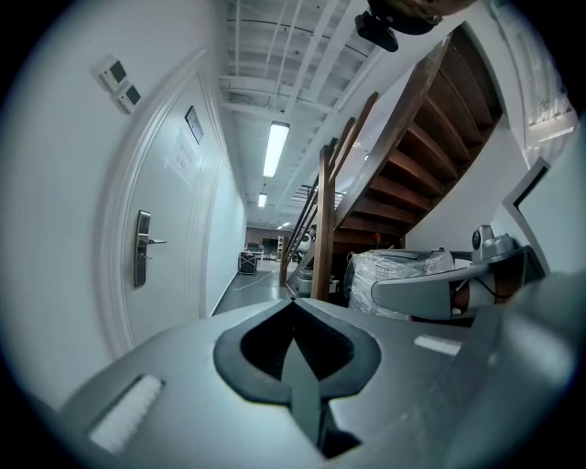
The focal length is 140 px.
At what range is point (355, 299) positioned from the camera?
2.999 ft

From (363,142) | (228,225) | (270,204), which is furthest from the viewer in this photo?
(270,204)

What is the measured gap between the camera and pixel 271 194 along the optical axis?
11.649 ft

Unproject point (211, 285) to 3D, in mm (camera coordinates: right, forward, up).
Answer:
(-986, 1488, -666)

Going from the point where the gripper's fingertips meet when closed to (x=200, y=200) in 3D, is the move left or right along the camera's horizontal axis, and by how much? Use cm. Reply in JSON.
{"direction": "left", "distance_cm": 77.5}

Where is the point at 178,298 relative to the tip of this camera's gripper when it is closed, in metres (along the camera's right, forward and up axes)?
(-0.780, 0.609, -0.400)

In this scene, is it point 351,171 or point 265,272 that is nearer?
point 351,171

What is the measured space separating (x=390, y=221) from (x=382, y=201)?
41.7 cm

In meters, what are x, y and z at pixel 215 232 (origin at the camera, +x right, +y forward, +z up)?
(-0.933, 1.549, -0.016)

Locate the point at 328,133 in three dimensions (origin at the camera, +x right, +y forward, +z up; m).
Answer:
(0.398, 1.345, 1.100)

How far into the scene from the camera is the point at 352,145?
1.160 meters

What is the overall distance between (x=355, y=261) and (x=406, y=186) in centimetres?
97.3

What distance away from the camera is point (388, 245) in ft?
5.845

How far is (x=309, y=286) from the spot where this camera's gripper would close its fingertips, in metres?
1.695

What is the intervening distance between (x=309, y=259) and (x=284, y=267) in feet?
4.433

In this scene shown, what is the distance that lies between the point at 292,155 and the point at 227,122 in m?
1.170

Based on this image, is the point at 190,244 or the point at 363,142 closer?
the point at 190,244

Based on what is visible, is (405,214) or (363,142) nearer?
(405,214)

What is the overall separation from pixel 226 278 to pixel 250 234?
6.115 feet

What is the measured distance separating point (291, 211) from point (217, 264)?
8.389 feet

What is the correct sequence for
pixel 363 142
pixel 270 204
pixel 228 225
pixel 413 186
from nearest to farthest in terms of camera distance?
1. pixel 413 186
2. pixel 363 142
3. pixel 228 225
4. pixel 270 204

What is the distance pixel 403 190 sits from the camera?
1.132 m

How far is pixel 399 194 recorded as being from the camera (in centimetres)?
111.1

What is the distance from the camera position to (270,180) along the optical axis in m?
3.106

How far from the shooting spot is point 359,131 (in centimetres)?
104.3

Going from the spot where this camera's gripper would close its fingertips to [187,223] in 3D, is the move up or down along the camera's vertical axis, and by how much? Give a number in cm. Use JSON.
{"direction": "up", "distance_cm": 10.3}

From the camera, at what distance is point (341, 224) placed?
1.397 metres
